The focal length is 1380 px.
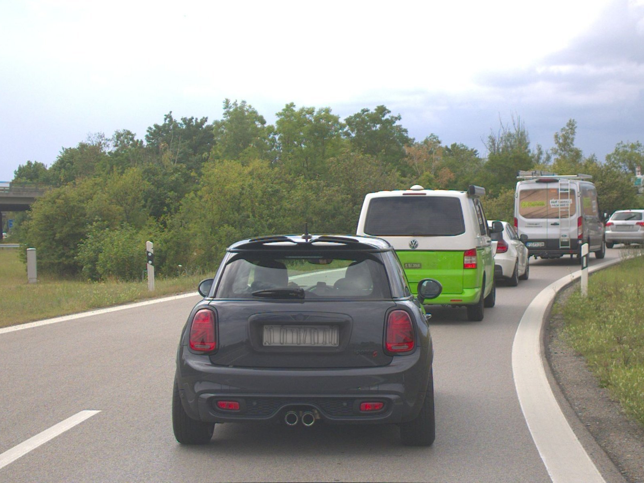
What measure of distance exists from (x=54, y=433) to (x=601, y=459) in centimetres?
381

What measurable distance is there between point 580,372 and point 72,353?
569cm

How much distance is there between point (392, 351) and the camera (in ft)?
27.5

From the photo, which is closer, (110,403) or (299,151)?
(110,403)

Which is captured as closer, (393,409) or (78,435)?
(393,409)

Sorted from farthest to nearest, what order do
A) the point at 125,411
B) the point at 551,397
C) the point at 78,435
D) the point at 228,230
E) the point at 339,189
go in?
the point at 339,189 → the point at 228,230 → the point at 551,397 → the point at 125,411 → the point at 78,435

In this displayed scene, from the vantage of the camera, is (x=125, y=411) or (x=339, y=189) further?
(x=339, y=189)

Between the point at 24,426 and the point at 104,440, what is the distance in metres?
0.86

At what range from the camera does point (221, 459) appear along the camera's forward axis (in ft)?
29.2

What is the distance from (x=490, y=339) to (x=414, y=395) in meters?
9.06

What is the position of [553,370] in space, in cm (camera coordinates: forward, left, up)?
(1398, -234, -130)

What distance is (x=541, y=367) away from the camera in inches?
566

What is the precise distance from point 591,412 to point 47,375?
5395 mm

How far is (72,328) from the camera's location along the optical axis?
19402 mm

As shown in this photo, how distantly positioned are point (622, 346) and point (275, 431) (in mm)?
9113

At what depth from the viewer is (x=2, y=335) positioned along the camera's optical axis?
1809cm

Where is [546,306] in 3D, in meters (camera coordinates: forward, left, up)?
(23.76, -3.86, -1.10)

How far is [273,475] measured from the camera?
8.34 m

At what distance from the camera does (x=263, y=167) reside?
5931 cm

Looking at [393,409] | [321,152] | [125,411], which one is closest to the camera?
[393,409]

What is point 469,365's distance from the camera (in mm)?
14499

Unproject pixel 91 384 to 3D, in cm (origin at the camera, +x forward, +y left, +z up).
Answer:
(1288, 216, -133)

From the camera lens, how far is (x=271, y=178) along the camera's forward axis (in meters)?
60.5
